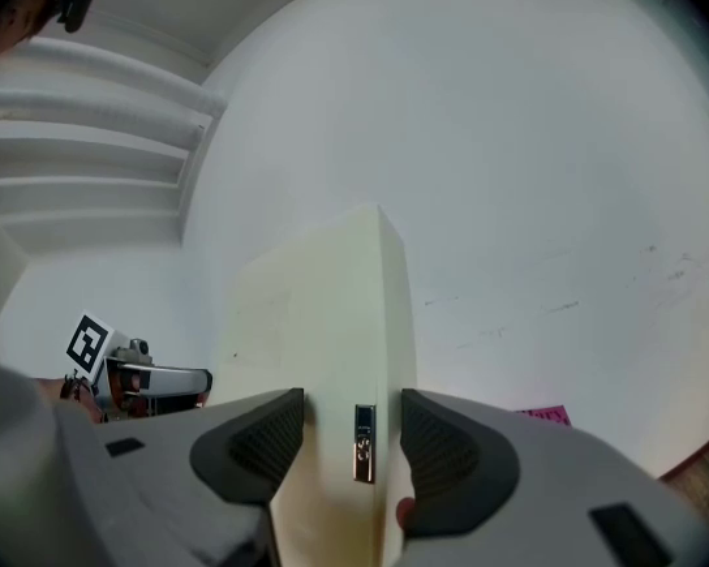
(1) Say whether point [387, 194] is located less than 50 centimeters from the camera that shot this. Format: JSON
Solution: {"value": true}
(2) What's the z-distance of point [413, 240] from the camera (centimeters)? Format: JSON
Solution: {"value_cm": 38}
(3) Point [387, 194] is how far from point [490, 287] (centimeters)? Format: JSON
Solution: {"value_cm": 27}
